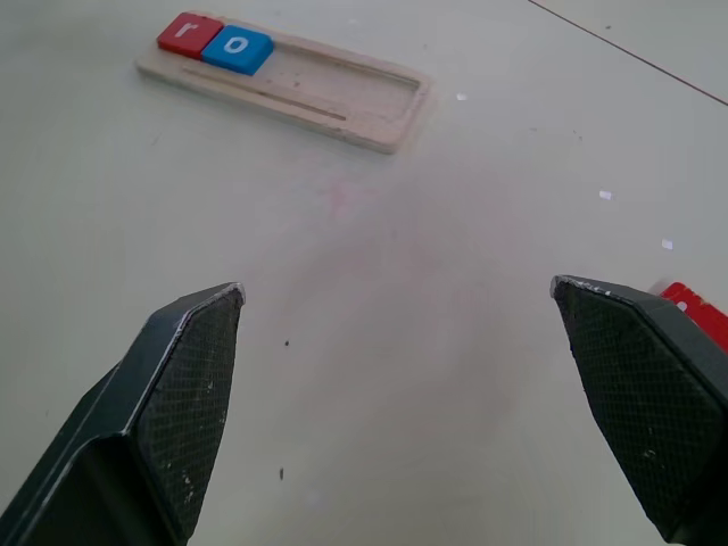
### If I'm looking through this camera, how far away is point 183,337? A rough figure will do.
~3 inches

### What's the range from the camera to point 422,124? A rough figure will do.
~9 inches

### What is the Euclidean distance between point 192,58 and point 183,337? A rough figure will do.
~10 inches

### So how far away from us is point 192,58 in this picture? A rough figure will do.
~11 inches

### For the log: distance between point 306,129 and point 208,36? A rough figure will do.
~4 inches

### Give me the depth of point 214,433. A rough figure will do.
~3 inches

